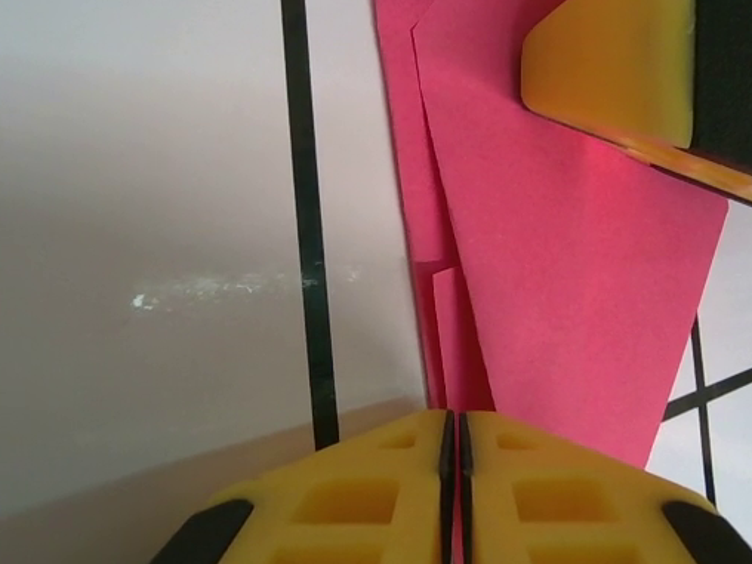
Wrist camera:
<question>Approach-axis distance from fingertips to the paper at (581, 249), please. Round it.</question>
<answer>4 cm.</answer>
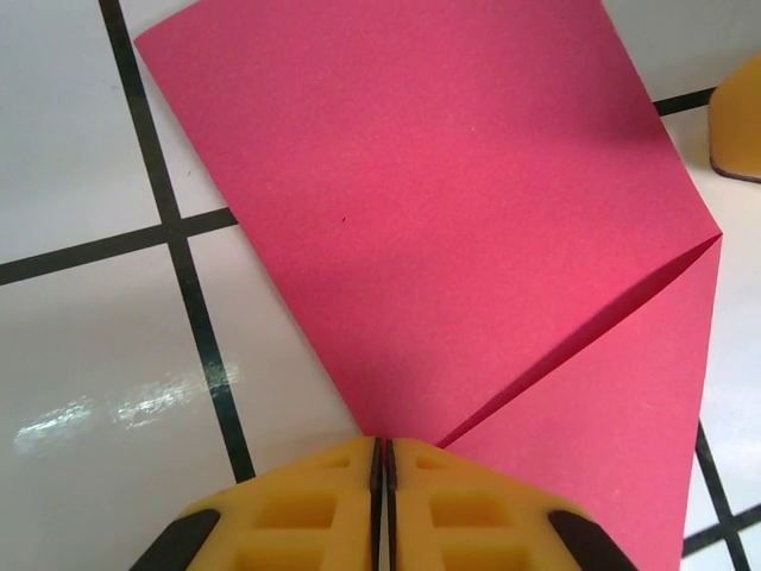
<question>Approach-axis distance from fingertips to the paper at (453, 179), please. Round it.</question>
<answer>4 cm.</answer>
